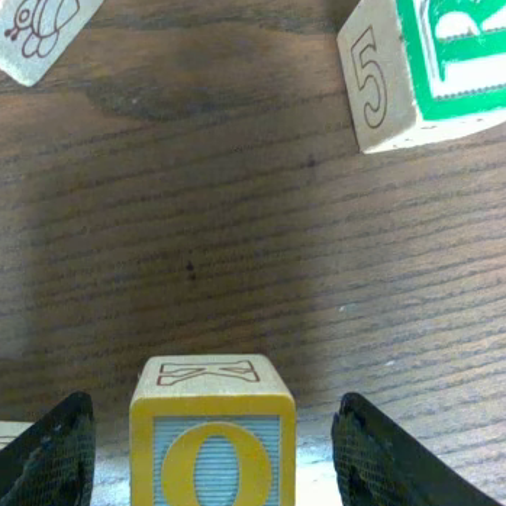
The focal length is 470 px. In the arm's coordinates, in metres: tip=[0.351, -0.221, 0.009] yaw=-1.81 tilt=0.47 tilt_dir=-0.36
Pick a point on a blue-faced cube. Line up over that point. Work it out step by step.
Blue-faced cube: at (212, 406)
Spot straight below the gripper: (206, 422)
Offset right in the picture: about 0.001 m
Offset up in the picture: about 0.006 m
Picture right, in the arm's axes = (cos(yaw), sin(yaw)) = (cos(-1.81), sin(-1.81)) = (-0.237, -0.972)
Picture up, in the arm's axes = (-sin(yaw), cos(yaw)) = (0.972, -0.237)
Move = offset right * picture right + offset up * picture up = 0.001 * (-0.237, -0.972) + 0.006 * (0.972, -0.237) = (0.006, -0.002) m
Target = tip + move = (0.351, -0.221) + (0.006, -0.002) = (0.357, -0.223) m
Distance to move = sqrt(0.006^2 + (-0.002)^2) = 0.006 m
Lined up before moving (within 0.02 m)? 0.006 < 0.02, so yes
